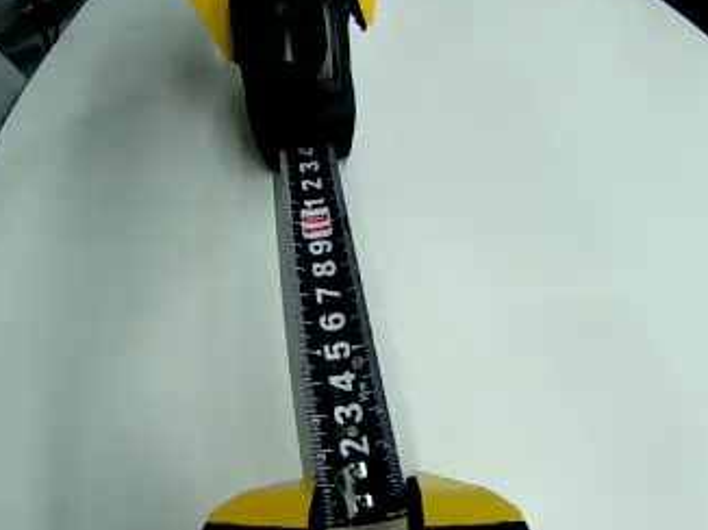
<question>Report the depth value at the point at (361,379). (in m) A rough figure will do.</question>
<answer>0.14</answer>
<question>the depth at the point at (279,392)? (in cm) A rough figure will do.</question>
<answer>14</answer>
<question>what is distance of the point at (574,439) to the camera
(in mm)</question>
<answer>129</answer>
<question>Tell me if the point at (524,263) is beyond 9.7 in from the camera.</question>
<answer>No.</answer>
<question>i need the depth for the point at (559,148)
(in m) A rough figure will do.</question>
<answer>0.20</answer>
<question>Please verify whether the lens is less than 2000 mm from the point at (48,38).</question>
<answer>Yes.</answer>
